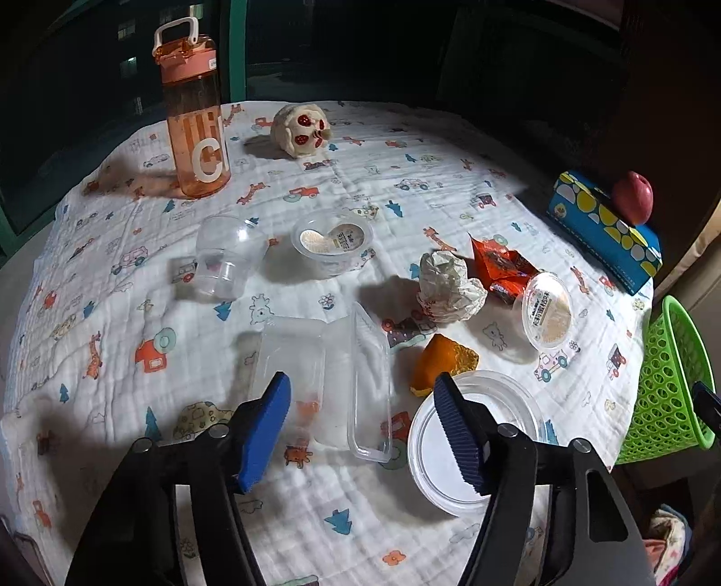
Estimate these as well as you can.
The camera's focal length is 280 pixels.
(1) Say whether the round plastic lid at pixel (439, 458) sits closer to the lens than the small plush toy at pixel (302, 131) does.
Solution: Yep.
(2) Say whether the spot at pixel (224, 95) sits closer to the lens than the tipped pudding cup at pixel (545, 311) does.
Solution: Nope.
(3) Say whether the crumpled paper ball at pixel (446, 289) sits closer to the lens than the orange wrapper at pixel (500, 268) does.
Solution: Yep.
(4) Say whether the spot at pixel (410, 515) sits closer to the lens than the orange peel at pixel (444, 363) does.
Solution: Yep.
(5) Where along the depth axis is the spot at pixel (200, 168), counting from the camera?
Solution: It's about 0.263m away.
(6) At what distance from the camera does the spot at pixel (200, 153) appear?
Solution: The camera is 0.248m from the spot at pixel (200, 153).
